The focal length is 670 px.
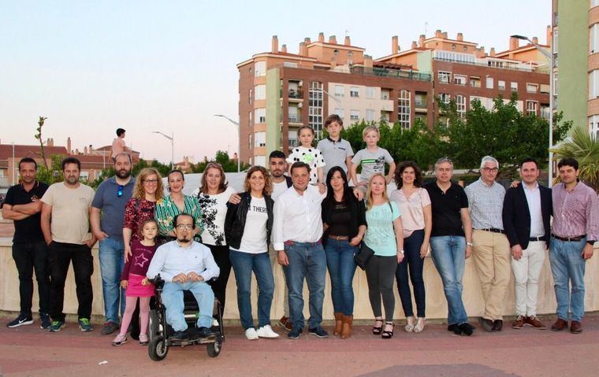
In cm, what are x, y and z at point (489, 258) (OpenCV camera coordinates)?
(236, 87, 836)

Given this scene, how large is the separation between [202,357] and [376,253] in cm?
235

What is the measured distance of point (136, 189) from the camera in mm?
7672

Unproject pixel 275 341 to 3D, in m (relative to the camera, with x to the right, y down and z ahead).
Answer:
(-0.27, 1.74, 7.69)

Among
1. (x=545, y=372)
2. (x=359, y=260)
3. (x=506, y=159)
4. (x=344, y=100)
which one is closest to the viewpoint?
(x=545, y=372)

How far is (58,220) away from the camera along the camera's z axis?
814 centimetres

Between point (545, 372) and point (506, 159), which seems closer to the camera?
point (545, 372)

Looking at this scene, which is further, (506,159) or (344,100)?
(344,100)

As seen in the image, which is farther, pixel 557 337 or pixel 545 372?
pixel 557 337

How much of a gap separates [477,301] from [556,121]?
3223cm

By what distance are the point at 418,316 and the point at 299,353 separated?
1.88 m

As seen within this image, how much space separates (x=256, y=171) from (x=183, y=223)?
1104mm

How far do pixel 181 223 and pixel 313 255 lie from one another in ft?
5.24

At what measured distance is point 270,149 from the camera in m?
78.1

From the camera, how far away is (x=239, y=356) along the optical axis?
6.96 meters

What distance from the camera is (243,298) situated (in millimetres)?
7770

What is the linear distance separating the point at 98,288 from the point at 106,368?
2475 millimetres

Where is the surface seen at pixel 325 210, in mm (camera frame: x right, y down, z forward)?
(302, 260, 7953)

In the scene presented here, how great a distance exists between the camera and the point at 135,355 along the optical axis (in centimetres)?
698

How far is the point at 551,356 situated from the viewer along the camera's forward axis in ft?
22.9

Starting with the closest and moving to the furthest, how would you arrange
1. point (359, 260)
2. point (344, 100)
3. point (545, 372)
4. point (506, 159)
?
point (545, 372), point (359, 260), point (506, 159), point (344, 100)

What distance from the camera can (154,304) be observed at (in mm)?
7391

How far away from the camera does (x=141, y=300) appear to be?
750 centimetres
